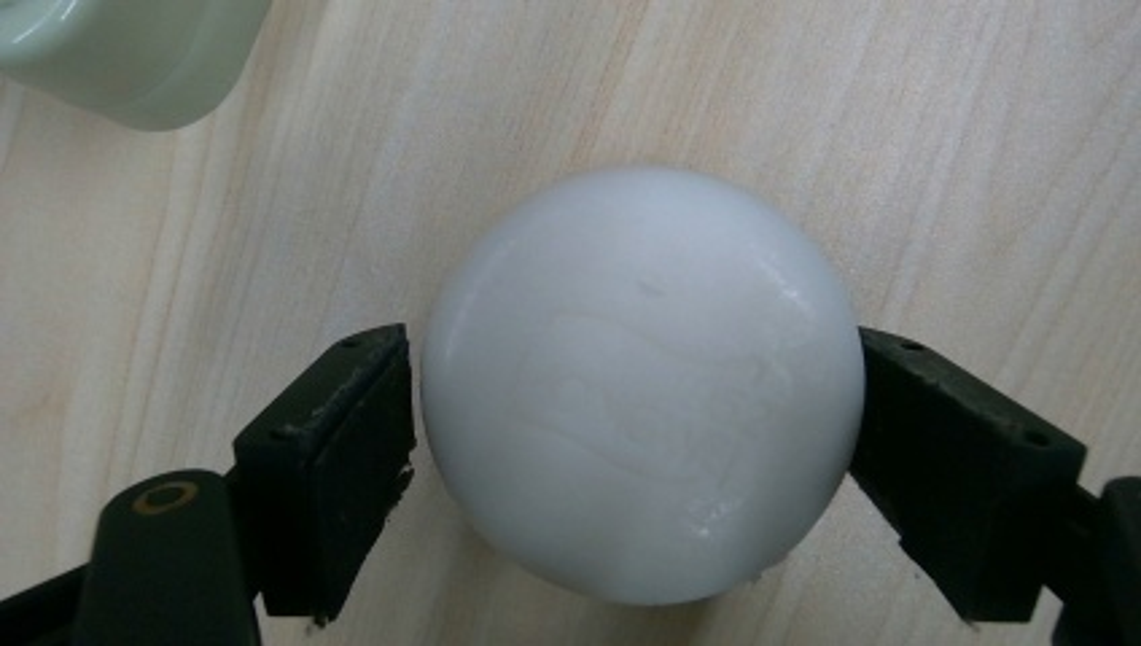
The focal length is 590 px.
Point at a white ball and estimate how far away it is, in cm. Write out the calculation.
Pixel: (644, 359)
Opposite edges: (489, 541), (798, 232)
Apparent size = √((798 - 489)² + (541 - 232)²) = 437 px
Real size ≈ 6.3 cm
Distance = focal length × real size / apparent size = 590 × 6.3 / 437 = 8.5 cm
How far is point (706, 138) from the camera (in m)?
0.111
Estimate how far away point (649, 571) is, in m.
0.083
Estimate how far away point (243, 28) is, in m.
0.111
